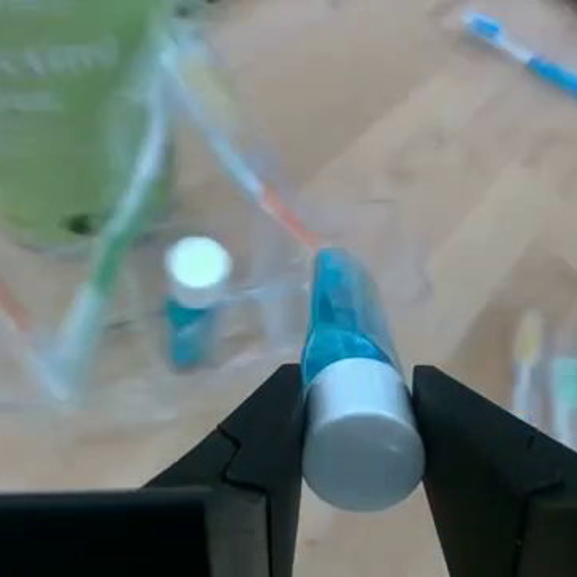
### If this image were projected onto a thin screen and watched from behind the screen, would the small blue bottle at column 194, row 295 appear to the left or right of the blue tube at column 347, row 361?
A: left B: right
B

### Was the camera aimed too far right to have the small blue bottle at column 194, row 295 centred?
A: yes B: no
A

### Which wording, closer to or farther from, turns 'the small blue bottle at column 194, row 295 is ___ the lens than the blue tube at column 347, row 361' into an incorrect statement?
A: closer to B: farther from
A

